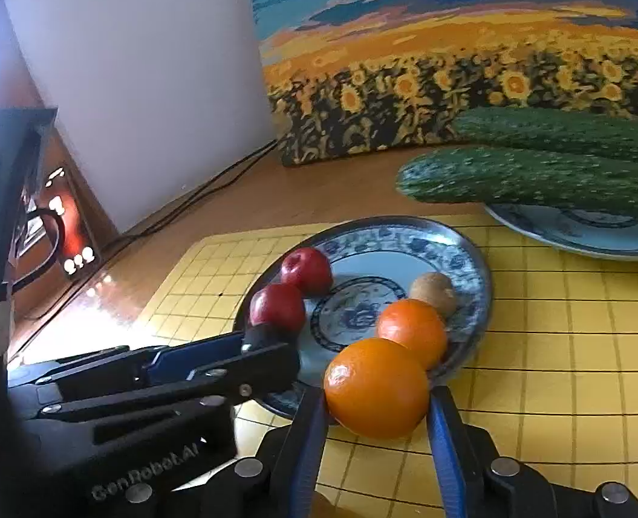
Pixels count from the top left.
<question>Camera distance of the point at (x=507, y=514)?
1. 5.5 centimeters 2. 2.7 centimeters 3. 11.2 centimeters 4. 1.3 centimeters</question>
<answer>1</answer>
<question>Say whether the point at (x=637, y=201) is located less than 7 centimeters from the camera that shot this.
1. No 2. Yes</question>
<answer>1</answer>
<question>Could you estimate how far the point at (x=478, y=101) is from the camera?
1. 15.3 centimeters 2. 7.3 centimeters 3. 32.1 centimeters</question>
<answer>3</answer>
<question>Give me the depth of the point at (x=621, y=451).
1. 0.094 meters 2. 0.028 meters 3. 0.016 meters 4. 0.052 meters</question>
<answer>1</answer>
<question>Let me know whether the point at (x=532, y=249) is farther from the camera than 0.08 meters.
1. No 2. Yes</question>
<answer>2</answer>
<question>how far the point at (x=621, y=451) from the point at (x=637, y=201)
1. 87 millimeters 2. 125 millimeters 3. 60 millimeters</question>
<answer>2</answer>
